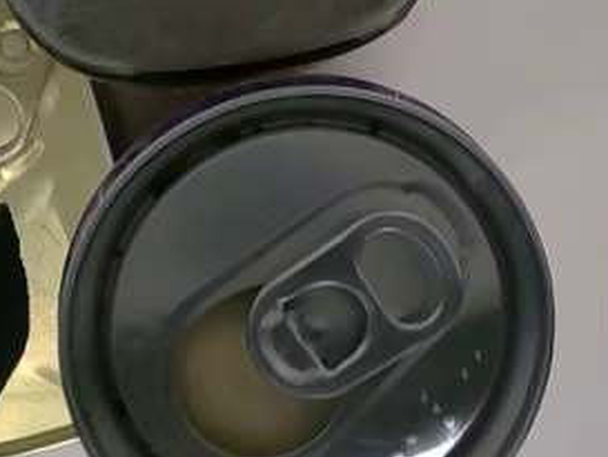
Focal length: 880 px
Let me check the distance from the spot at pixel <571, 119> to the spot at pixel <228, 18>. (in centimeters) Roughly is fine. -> 16 cm
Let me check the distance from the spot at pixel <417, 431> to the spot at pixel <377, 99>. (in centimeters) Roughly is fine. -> 4 cm
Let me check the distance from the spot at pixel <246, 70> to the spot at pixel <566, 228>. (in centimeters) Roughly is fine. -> 16 cm
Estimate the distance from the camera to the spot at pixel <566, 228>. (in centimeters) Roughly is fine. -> 26 cm
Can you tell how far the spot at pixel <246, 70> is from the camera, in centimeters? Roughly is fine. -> 13 cm
